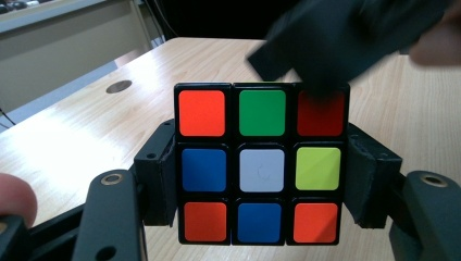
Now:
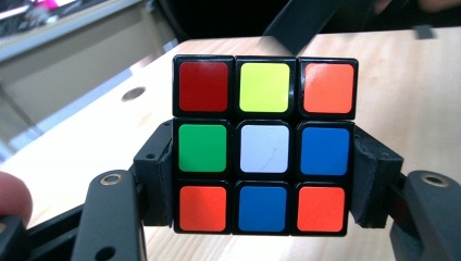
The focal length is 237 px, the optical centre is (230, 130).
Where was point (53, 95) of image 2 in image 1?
[29, 83]
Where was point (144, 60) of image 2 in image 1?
[130, 54]
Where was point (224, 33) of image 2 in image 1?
[214, 33]
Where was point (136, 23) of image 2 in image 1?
[125, 15]
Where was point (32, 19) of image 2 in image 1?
[9, 1]
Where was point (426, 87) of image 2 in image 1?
[408, 100]
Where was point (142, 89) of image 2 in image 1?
[129, 83]
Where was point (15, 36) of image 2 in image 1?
out of view
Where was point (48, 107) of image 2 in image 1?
[23, 95]
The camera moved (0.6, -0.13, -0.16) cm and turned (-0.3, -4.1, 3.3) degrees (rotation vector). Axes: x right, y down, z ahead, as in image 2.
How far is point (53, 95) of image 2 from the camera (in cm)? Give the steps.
In image 1: (29, 83)
Lens distortion: small
Corrected for the turn = (29, 83) rotated by (0.3, 4.1, -3.3) degrees = (54, 95)
Shift in x = 54 − 53 = 1 px, too small to triangulate
Depth by eye ≈ 134.4 cm
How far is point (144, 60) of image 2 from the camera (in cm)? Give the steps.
In image 1: (130, 54)
Lens distortion: small
Corrected for the turn = (130, 54) rotated by (0.3, 4.1, -3.3) degrees = (145, 60)
Shift in x = 145 − 144 = 1 px, too small to triangulate
Depth by eye ≈ 176.7 cm
